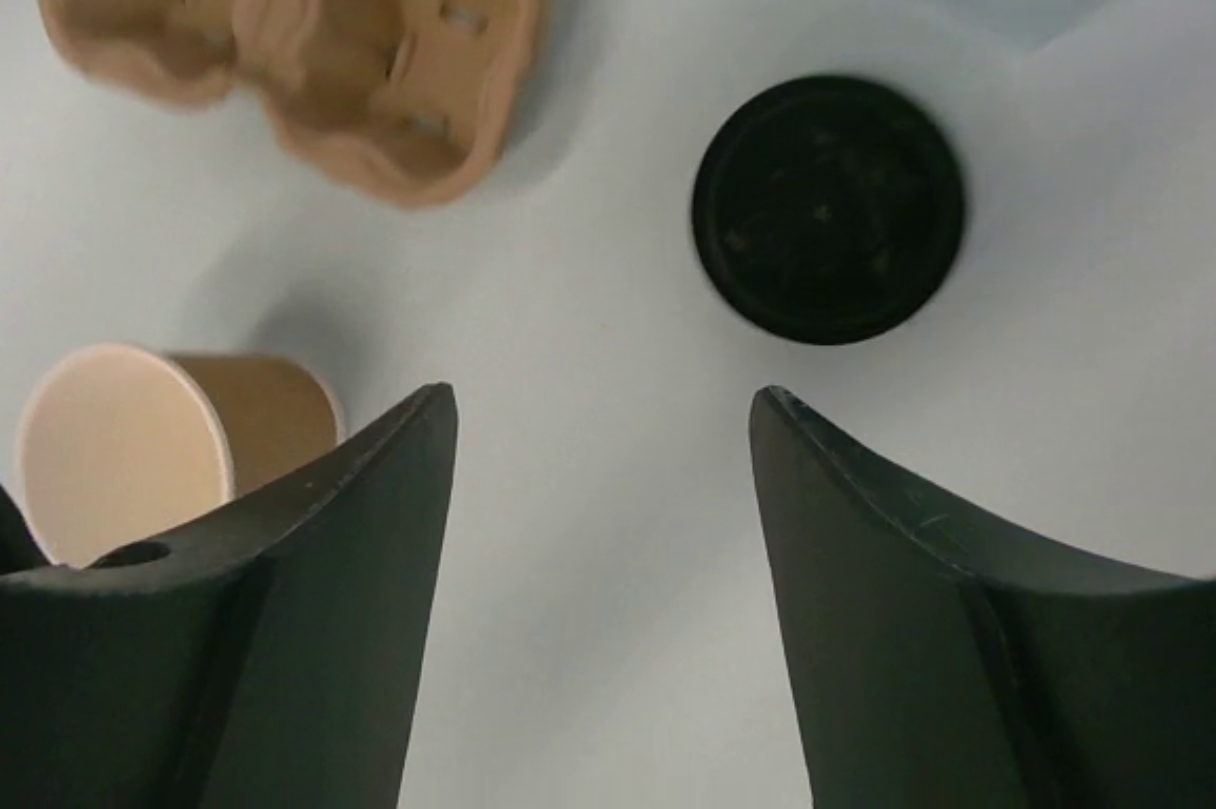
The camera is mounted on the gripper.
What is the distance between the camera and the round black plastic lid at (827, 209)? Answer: 28.6 cm
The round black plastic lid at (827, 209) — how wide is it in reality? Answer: 9.0 cm
